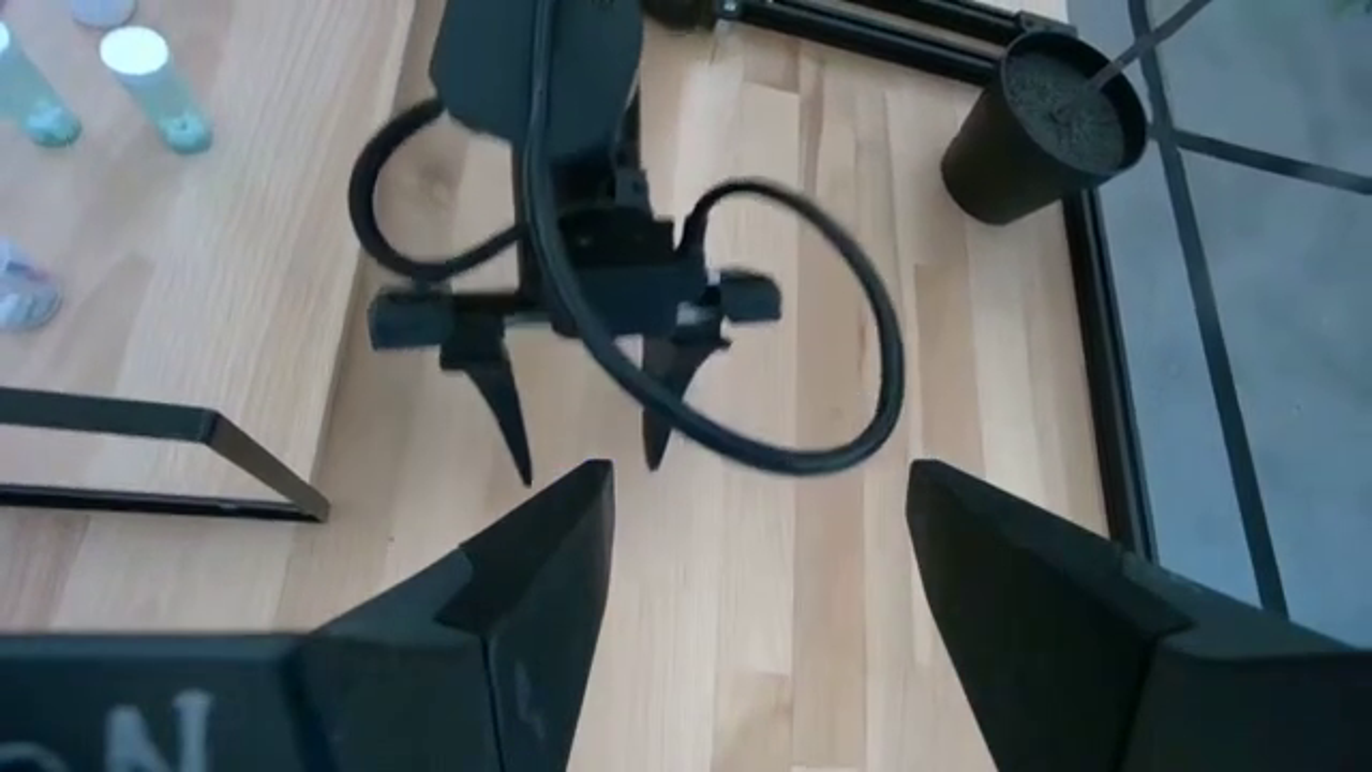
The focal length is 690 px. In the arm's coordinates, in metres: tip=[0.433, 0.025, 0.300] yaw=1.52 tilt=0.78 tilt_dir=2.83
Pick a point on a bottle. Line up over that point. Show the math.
Bottle: at (31, 297)
Where the gripper would land: (574, 618)
Gap right in the image ≈ -0.262 m
Gap up in the image ≈ 0.128 m
Image right, in the arm's axes = (cos(yaw), sin(yaw)) = (cos(1.52), sin(1.52)) = (0.051, 0.999)
Image up, in the arm's axes = (-sin(yaw), cos(yaw)) = (-0.999, 0.051)
Move = gap right · image right + gap up · image up = -0.262 · (0.051, 0.999) + 0.128 · (-0.999, 0.051) = (-0.141, -0.255) m
Goal = tip + move = (0.433, 0.025) + (-0.141, -0.255) = (0.292, -0.230) m
Length of the move = √((-0.141)² + (-0.255)²) = 0.291 m
Lined up before moving (within 0.02 m)? 0.291 ≥ 0.02, so no
